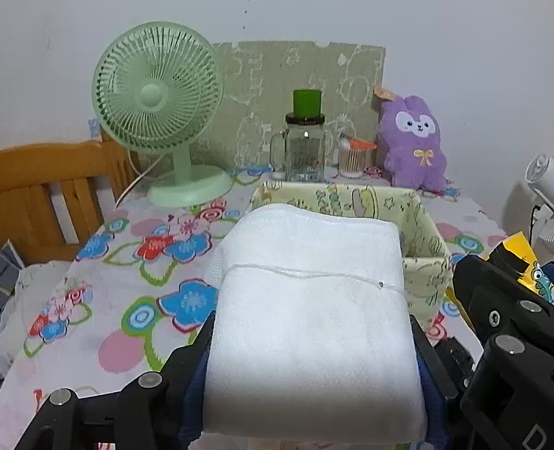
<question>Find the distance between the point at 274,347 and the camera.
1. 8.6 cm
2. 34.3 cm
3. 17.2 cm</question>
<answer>1</answer>
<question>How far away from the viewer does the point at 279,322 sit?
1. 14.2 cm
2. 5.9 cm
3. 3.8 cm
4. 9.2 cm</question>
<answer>4</answer>
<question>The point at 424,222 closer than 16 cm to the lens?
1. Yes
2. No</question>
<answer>2</answer>
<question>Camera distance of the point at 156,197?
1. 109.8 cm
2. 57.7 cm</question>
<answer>2</answer>
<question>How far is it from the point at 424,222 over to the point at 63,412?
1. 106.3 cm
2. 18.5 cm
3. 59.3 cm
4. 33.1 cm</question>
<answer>4</answer>
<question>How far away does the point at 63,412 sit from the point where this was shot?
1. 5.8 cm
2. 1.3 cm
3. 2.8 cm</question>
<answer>1</answer>
